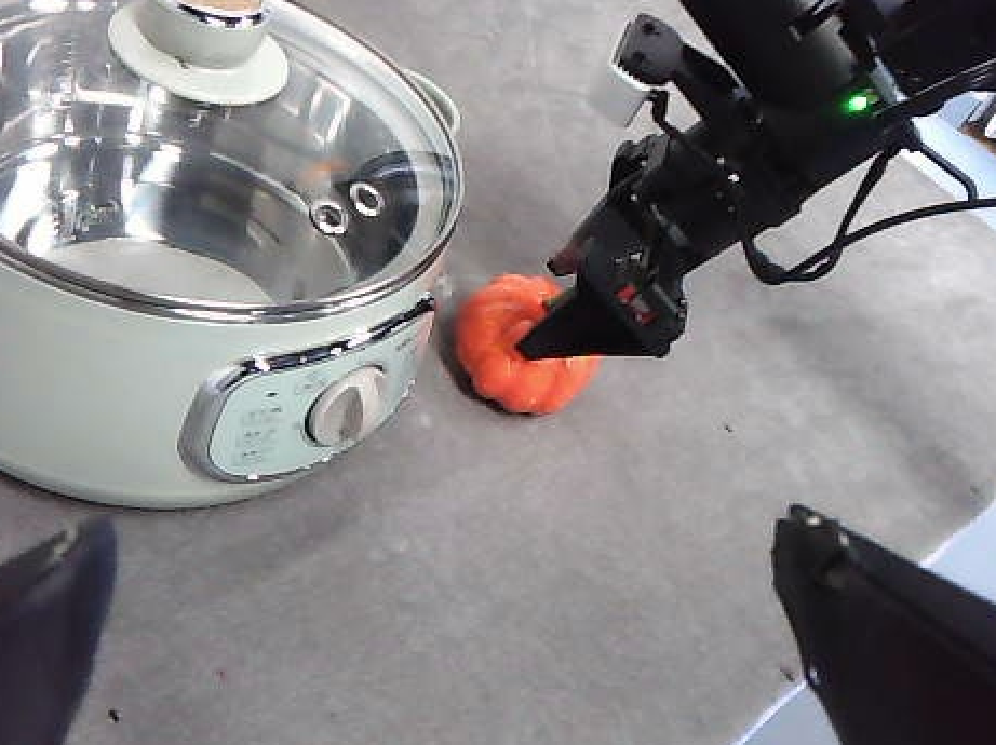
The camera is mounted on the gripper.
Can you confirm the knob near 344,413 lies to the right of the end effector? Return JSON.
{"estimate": false}
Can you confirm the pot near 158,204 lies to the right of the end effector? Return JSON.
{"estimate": false}
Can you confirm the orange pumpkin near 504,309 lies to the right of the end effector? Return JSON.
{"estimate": true}
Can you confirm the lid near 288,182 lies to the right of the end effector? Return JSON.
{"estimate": false}
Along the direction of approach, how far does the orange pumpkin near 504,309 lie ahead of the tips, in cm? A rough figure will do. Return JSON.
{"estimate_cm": 40}
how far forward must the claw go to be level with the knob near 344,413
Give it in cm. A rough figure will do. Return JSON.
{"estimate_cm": 25}
